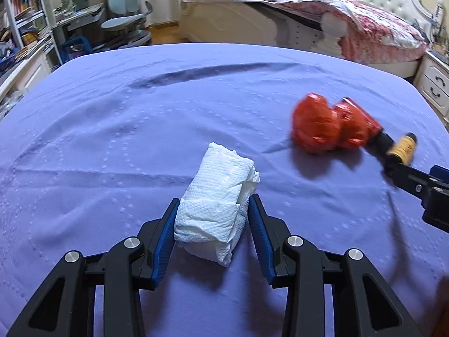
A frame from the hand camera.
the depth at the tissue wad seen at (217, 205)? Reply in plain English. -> The tissue wad seen at (217, 205) lies at roughly 0.095 m from the camera.
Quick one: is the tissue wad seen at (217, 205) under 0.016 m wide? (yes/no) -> no
